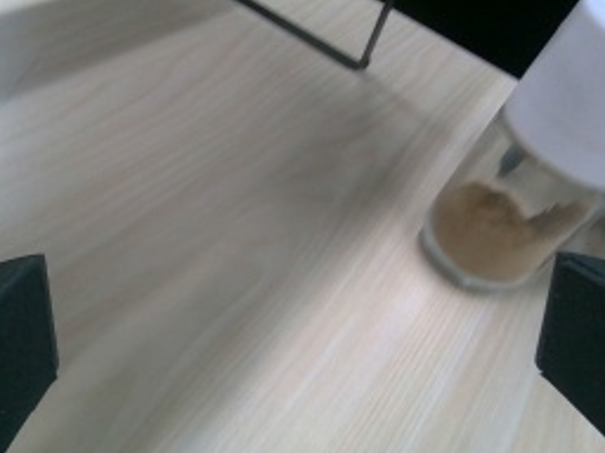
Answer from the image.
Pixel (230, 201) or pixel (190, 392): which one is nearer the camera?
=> Pixel (190, 392).
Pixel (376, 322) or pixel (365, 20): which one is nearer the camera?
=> Pixel (376, 322).
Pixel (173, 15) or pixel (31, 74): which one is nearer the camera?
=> Pixel (31, 74).
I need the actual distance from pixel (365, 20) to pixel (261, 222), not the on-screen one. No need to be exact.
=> 265 millimeters.
